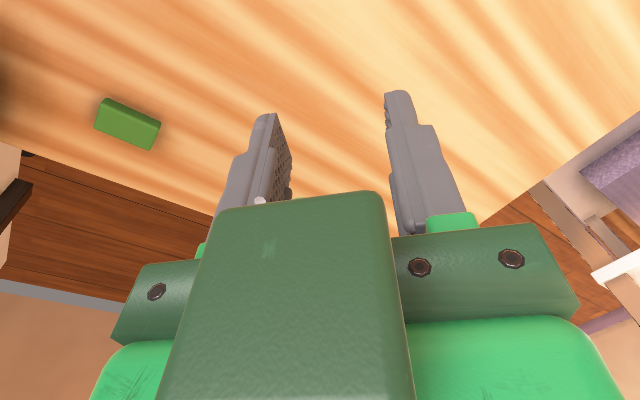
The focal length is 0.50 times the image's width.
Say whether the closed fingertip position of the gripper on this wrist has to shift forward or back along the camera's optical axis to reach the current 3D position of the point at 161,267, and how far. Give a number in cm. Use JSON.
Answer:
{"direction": "back", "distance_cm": 7.1}

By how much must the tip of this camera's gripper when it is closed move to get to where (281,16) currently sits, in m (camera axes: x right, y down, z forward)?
(-0.039, -0.120, 0.119)

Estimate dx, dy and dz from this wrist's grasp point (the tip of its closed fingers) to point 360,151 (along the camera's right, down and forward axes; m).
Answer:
(0.040, -0.022, 0.224)

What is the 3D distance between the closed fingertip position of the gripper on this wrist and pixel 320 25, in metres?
0.173

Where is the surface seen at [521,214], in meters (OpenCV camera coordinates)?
(1.032, 0.074, 1.671)

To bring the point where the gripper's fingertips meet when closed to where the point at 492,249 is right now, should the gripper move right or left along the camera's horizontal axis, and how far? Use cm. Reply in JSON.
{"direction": "right", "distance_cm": 2.9}

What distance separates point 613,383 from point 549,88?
38.7 centimetres

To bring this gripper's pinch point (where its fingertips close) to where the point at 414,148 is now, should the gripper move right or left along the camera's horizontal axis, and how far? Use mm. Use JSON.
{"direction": "right", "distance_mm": 25}

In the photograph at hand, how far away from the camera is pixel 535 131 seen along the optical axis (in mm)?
384

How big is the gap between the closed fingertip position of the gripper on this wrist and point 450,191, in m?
0.075

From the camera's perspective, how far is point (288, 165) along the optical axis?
157 millimetres

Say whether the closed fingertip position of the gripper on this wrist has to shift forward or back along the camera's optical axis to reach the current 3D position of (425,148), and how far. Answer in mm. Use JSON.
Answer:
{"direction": "back", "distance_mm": 46}

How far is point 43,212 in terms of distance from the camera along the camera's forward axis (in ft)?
4.418

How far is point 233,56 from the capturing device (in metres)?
0.292

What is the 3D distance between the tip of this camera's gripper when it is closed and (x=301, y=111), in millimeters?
192

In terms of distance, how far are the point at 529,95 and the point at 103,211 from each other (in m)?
1.539

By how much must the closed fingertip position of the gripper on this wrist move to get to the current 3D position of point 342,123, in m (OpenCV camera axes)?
(0.017, -0.048, 0.196)

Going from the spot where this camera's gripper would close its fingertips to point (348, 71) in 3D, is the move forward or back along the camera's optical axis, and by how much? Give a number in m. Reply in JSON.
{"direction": "forward", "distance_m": 0.158}

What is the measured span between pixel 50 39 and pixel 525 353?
36.9 centimetres

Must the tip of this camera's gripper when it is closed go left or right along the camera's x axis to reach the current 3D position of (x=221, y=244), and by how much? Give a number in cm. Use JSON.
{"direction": "left", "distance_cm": 2.3}
